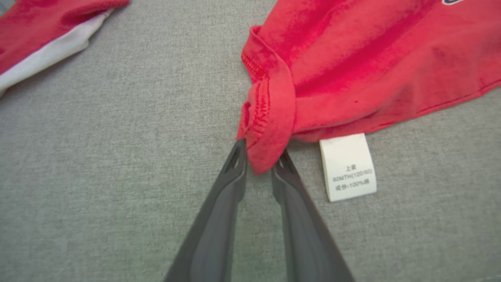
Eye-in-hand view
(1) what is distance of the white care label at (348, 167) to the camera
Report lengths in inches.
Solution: 3.9 inches
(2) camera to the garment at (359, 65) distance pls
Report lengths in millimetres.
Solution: 113 millimetres
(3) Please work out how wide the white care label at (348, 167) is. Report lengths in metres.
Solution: 0.026 metres
